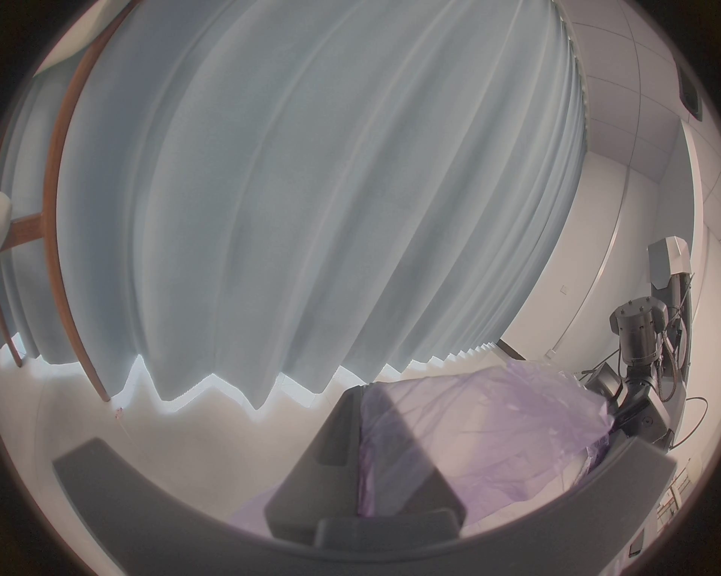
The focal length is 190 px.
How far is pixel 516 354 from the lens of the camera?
70.16 inches

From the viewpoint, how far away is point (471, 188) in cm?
42.4

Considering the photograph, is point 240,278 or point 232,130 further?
point 240,278

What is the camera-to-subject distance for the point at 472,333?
1.14 m

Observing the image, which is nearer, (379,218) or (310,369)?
(379,218)

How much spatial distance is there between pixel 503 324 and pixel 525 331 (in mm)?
520

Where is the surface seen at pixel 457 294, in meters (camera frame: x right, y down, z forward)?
(0.345, 0.023, 0.648)

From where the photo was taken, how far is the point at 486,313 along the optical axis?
1049 millimetres

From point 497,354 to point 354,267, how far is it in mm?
2043

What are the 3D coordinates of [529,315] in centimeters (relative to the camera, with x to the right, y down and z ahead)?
(187.9, 31.0, 172.3)

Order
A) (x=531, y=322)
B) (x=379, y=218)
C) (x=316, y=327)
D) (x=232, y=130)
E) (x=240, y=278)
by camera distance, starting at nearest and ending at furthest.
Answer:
1. (x=232, y=130)
2. (x=240, y=278)
3. (x=379, y=218)
4. (x=316, y=327)
5. (x=531, y=322)

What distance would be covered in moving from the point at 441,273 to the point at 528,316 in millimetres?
2100

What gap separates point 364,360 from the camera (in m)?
0.60

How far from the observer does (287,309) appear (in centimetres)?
29.1

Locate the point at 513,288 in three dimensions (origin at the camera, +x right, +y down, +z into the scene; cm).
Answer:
(108.6, 0.7, 115.6)

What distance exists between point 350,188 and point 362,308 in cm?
23.5

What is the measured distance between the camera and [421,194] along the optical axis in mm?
325

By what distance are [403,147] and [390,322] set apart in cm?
43.6

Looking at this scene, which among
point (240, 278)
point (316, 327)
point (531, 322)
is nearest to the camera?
point (240, 278)

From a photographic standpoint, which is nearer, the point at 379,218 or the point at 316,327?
the point at 379,218

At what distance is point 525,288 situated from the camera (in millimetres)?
1441

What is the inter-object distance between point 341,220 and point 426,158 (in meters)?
0.20

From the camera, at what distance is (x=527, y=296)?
1.74 meters
